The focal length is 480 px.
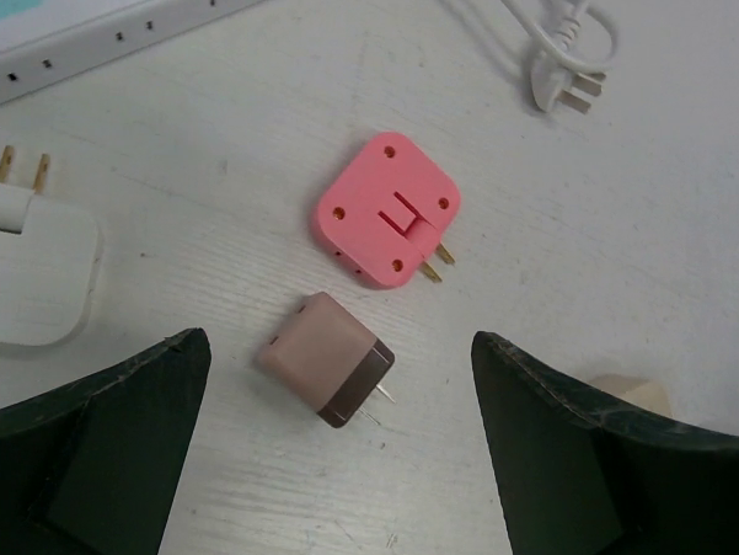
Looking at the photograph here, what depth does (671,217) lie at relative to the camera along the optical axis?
1.037ft

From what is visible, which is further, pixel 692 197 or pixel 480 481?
pixel 692 197

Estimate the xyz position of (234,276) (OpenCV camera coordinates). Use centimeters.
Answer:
(-6.0, 0.0, 21.3)

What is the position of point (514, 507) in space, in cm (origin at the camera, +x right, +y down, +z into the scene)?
(3.4, 5.3, 11.1)

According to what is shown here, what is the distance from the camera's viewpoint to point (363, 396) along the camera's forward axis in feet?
0.659

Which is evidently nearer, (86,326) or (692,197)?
(86,326)

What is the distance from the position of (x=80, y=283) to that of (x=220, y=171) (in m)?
0.075

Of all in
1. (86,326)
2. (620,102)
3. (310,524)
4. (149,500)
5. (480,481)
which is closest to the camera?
(149,500)

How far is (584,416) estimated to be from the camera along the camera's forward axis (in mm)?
82

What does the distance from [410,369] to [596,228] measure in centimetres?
14.8

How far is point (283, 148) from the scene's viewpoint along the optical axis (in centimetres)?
22.7

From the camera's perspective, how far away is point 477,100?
10.62 inches

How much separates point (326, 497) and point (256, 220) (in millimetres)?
131

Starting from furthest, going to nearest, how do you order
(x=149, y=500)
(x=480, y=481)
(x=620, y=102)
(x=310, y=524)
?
(x=620, y=102) → (x=480, y=481) → (x=310, y=524) → (x=149, y=500)

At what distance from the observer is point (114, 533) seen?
0.304 ft

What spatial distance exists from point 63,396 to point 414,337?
0.173m

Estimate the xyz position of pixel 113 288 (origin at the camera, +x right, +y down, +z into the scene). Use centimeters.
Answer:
(-10.5, 0.5, 19.5)

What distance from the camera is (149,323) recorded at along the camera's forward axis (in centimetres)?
19.9

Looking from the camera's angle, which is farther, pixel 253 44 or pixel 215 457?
pixel 253 44

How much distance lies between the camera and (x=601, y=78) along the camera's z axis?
0.264 m

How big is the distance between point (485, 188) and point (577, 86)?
0.260ft

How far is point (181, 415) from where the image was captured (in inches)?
5.05

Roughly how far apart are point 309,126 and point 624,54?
0.724 ft
